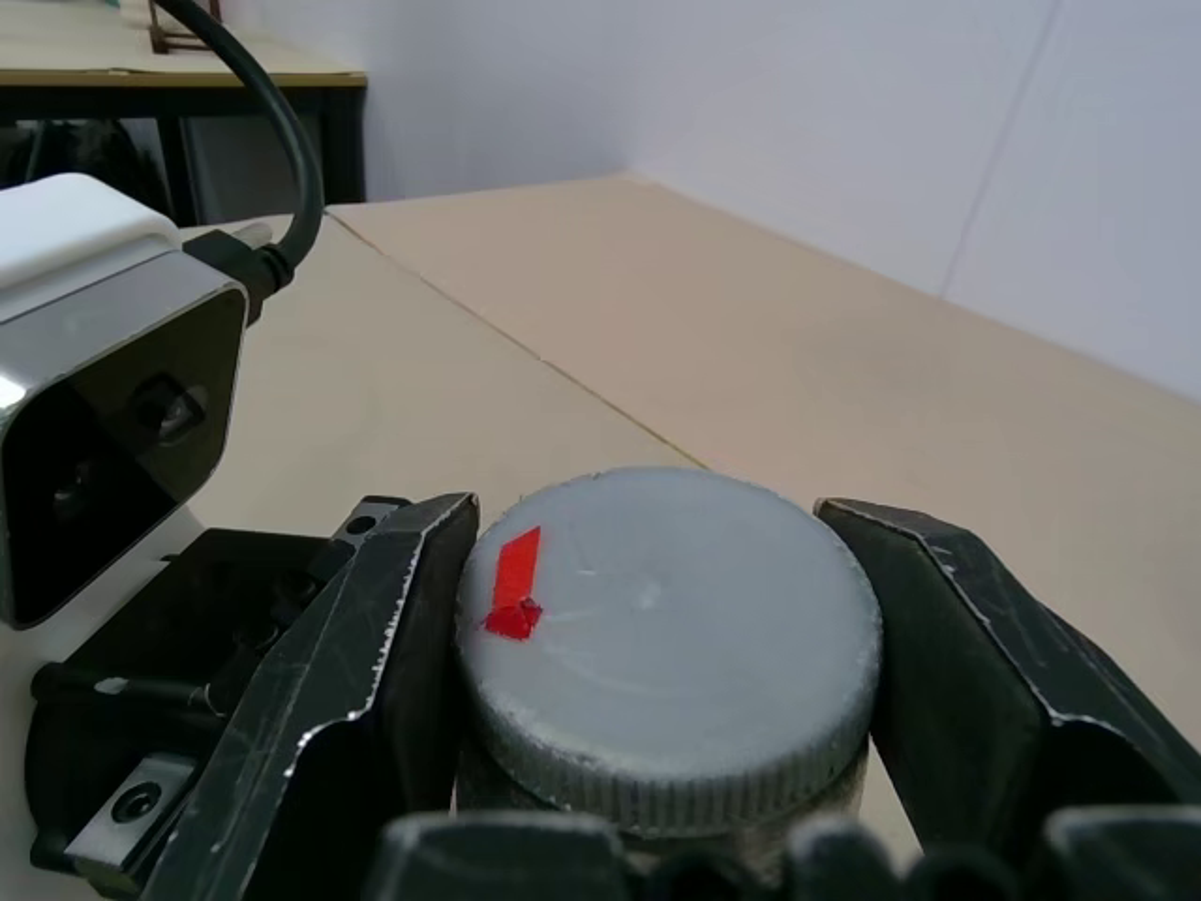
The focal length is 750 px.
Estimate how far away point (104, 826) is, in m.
0.099
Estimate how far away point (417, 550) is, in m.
0.077
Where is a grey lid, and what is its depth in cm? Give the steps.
Pixel: (685, 693)
Opposite edges: (460, 652), (879, 652)
Size in pixels = 879 - 460 = 419 px
Real size ≈ 4.2 cm
Distance = focal length * real size / size in pixels = 750 * 4.2 / 419 = 7.5 cm
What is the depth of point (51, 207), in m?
0.099
